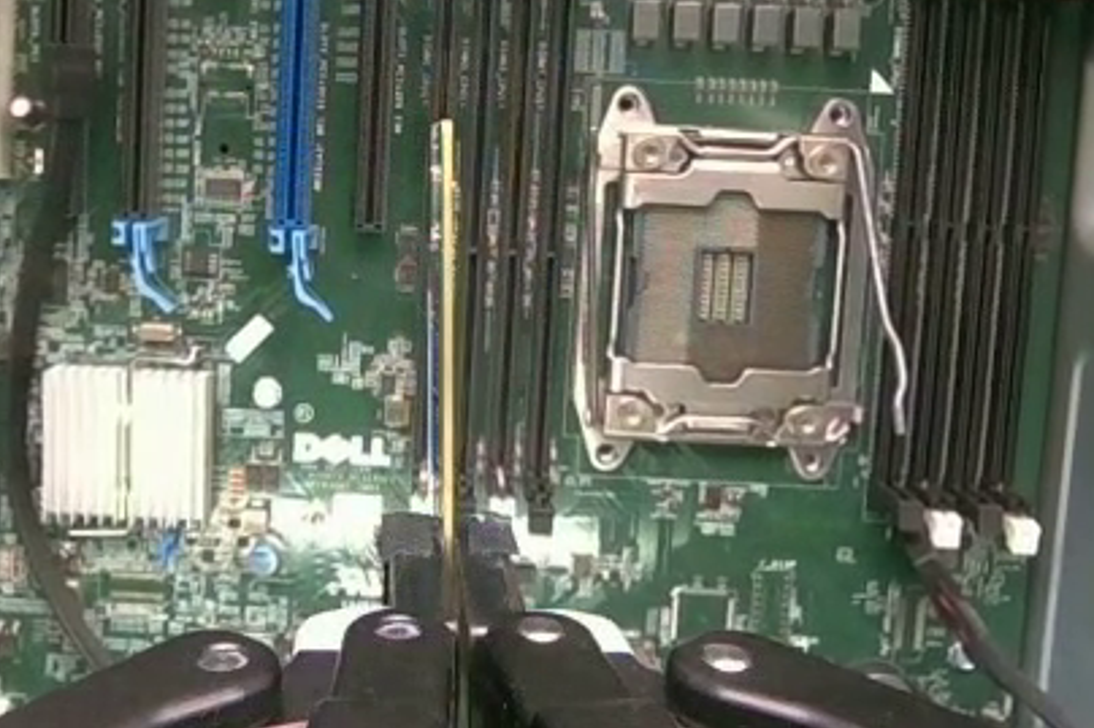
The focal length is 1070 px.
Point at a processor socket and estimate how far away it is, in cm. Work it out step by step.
Location: (724, 274)
Edge pixels: (716, 442), (730, 131)
Size in pixels = √((730 - 716)² + (442 - 131)²) = 311 px
Physical size ≈ 8.3 cm
Depth = focal length × physical size / size in pixels = 1070 × 8.3 / 311 = 28.6 cm
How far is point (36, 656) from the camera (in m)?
0.30
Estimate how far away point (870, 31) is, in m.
0.28
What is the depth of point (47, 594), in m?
0.29
